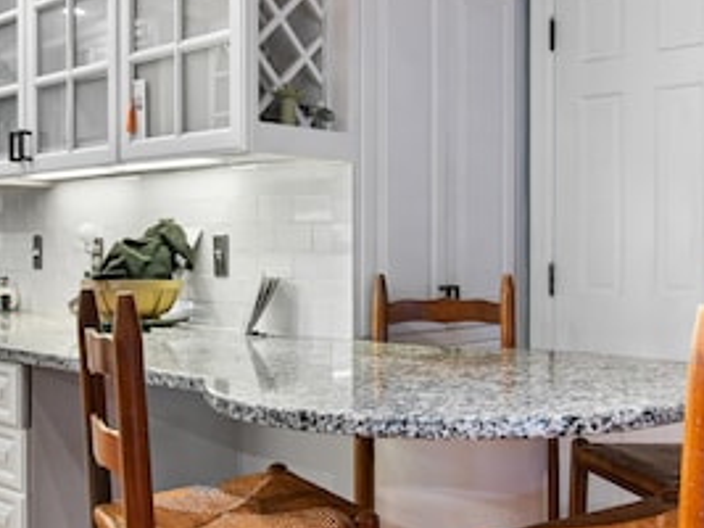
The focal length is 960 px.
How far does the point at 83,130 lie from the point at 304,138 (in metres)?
0.78

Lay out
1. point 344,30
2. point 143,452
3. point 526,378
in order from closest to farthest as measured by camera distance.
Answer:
point 143,452, point 526,378, point 344,30

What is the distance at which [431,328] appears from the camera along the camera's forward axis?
280 cm

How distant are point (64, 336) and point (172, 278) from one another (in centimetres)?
38

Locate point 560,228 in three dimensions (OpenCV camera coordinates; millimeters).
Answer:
(668, -113, 3027)

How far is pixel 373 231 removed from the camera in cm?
267

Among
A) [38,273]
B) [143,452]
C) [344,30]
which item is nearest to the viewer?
[143,452]

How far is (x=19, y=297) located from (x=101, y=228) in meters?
0.60

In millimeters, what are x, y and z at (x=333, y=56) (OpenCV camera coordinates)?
(-44, -562, 2655)

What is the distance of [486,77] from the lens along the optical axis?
3.00 meters

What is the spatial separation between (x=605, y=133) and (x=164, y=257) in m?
1.39

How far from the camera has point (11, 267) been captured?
12.9ft

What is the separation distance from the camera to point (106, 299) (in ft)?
9.30

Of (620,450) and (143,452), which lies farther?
(620,450)

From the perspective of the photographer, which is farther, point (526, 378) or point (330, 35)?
point (330, 35)

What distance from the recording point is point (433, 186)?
9.29 feet

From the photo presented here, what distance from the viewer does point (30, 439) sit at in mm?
2367

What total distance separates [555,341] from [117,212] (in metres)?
1.57

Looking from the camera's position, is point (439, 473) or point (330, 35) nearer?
point (439, 473)

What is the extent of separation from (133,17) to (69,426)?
1.13 meters

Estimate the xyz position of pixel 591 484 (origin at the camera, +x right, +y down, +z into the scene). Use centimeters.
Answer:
(73, 67, 285)

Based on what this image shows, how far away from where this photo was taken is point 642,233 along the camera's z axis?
281 cm

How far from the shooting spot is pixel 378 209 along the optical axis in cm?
269
